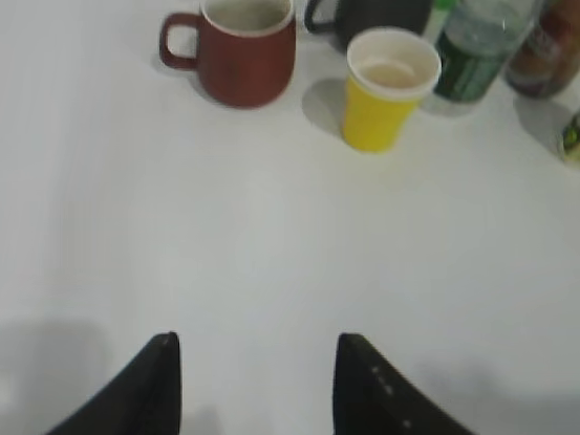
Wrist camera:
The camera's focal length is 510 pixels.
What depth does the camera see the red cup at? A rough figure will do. 41 centimeters
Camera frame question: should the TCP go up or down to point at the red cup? up
